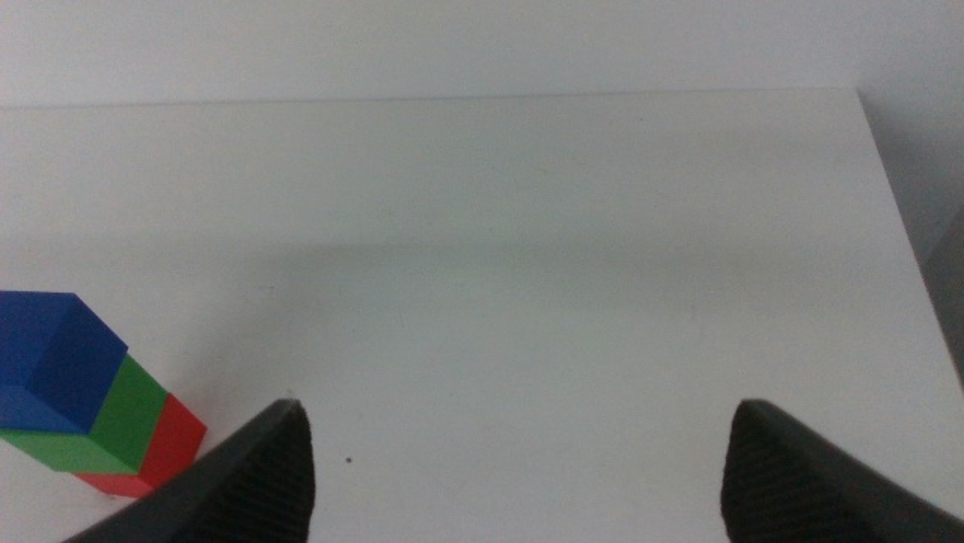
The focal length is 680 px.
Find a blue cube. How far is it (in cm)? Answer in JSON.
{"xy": [62, 349], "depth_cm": 31.2}
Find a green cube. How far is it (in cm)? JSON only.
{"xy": [106, 451], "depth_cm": 33.5}
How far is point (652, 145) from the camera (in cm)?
55.1
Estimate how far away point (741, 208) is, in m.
0.50
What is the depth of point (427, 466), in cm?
40.3
